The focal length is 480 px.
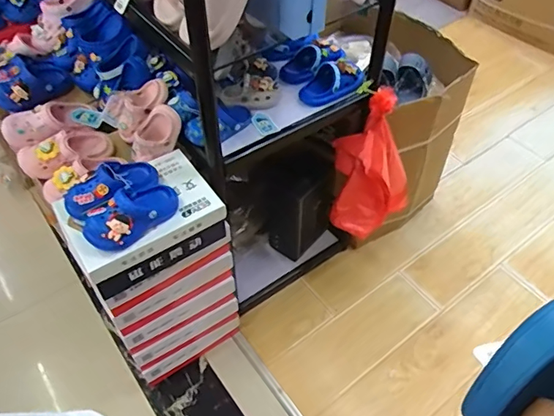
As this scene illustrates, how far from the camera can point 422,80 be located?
1.499 m

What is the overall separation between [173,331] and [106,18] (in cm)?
85.9

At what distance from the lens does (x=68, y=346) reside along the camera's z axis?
6.032ft

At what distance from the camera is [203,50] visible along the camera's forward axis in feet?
2.762

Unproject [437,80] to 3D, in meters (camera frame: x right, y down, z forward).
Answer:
(0.543, -0.430, 1.627)

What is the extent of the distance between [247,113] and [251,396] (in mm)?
830

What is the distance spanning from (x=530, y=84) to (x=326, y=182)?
5.124 feet

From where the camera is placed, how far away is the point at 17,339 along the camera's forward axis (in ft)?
6.063

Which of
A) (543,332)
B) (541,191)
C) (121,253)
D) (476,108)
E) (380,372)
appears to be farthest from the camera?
(476,108)

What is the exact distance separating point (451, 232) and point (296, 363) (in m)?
0.773

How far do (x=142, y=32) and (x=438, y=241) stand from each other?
4.034 ft

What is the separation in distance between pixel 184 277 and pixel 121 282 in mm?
193

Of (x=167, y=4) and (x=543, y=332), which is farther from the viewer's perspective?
(x=167, y=4)

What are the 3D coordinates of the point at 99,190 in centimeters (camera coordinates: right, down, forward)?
(-35.1, -3.4, 95.6)

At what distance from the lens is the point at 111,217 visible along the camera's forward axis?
91.3 cm

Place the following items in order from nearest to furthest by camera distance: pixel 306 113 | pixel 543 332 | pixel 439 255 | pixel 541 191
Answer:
pixel 543 332 → pixel 306 113 → pixel 439 255 → pixel 541 191

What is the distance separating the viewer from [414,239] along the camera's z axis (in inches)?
70.70

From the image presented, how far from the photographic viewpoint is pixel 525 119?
89.89 inches

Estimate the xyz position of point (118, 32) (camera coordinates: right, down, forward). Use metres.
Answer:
(-0.417, -0.463, 1.277)

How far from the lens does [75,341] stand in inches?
71.08

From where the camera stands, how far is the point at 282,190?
177.0 centimetres

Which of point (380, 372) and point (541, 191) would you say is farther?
point (541, 191)

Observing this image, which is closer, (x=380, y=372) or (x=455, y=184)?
(x=380, y=372)
